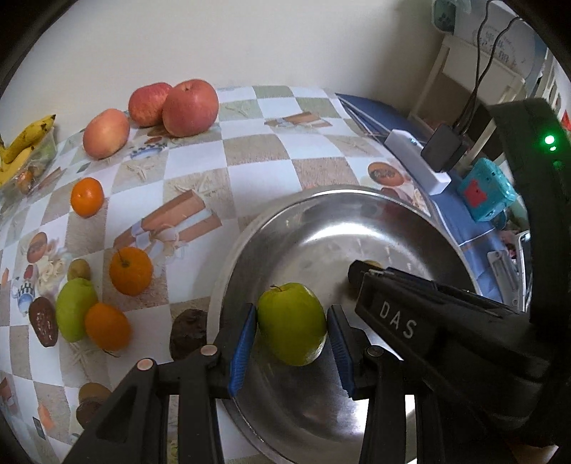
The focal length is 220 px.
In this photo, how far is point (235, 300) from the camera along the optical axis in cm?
13.2

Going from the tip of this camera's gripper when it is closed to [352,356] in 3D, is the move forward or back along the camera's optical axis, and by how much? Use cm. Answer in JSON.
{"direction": "back", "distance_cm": 5.8}

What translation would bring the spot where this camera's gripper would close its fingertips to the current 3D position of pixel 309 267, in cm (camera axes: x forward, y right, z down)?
(4.5, 1.6, -2.2)

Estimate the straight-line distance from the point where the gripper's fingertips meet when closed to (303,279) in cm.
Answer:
4.3

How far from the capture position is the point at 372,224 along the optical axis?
0.644 ft

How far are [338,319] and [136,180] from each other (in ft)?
0.761

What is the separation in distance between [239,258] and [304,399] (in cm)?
10.7

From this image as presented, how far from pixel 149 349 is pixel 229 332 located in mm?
92

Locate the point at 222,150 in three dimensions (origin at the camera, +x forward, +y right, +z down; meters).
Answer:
(0.220, -0.075, -0.114)

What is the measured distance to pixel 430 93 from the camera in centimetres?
36.1

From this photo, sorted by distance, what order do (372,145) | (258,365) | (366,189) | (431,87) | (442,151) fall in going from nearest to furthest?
(258,365)
(366,189)
(442,151)
(372,145)
(431,87)

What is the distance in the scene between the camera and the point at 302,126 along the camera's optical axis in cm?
28.1

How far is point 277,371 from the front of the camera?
5.27 inches

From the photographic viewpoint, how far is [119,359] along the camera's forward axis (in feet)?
0.375

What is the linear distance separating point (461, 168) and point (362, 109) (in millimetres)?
253

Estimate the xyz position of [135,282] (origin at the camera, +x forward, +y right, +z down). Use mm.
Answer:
(126, -108, 22)

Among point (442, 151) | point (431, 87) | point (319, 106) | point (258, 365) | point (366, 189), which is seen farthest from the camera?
point (431, 87)

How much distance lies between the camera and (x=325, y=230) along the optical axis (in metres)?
0.188

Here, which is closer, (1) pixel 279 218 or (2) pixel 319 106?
(1) pixel 279 218

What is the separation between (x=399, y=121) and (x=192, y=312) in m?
0.516

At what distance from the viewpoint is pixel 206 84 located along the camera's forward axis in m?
0.202

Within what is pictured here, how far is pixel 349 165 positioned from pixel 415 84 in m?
0.449

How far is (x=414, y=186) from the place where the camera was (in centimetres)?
23.9

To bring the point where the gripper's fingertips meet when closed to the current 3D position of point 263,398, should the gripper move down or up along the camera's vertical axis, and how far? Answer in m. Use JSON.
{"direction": "down", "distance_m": 0.060}

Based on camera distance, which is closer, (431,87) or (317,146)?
(317,146)

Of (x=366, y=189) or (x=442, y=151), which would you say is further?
(x=442, y=151)

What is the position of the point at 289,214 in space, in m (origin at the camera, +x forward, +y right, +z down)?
(0.164, 0.001, -0.028)
